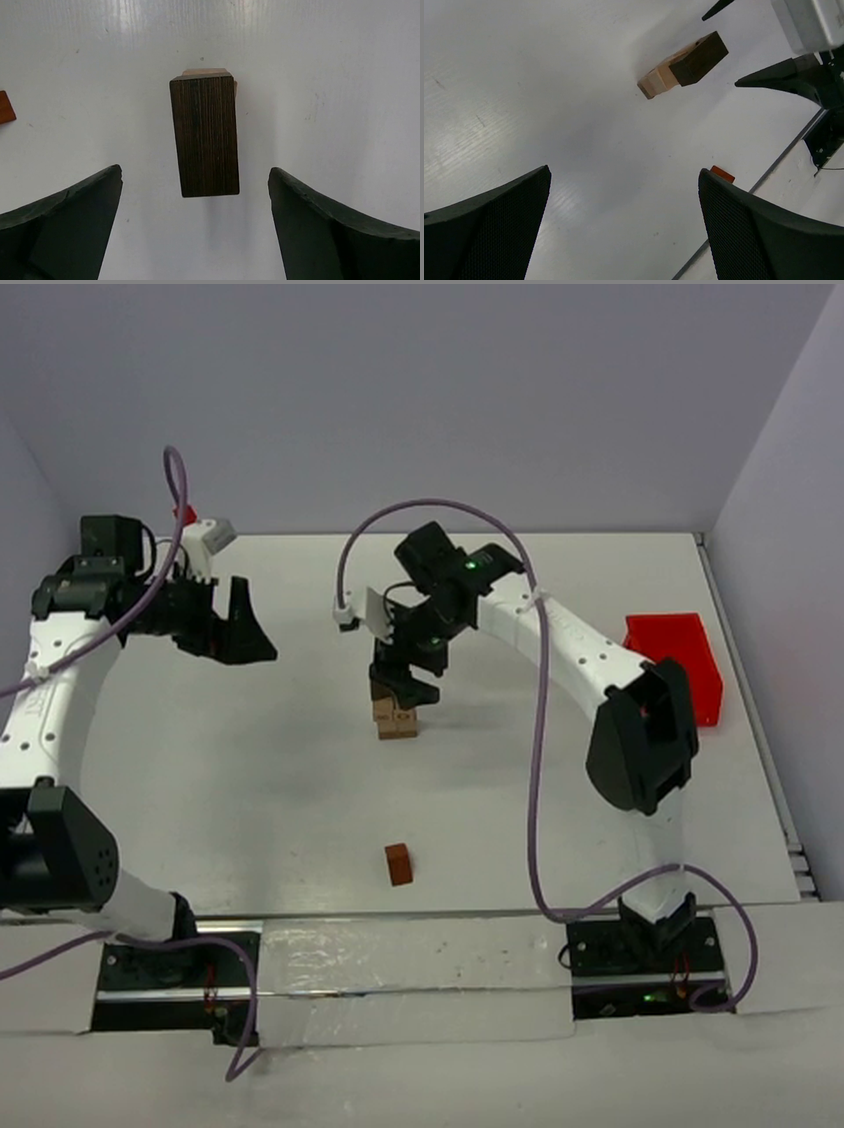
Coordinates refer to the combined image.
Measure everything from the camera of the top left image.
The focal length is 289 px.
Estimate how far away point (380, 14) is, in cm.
24.2
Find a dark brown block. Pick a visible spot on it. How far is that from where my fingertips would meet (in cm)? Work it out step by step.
Where the fingertips would meet: pixel (194, 173), depth ≈ 14.9 cm
Dark brown block: pixel (204, 135), depth ≈ 13.9 cm
Ahead = object depth - fingertip depth = 13.9 - 14.9 = -1.0 cm
Right of the fingertips ≈ 0.6 cm
Down from the fingertips ≈ -1.9 cm
Total distance = √(ahead² + right² + down²) = √((-1.0)² + 0.6² + (-1.9)²) = 2.2 cm
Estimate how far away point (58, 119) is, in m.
0.277
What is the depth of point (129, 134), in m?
0.279
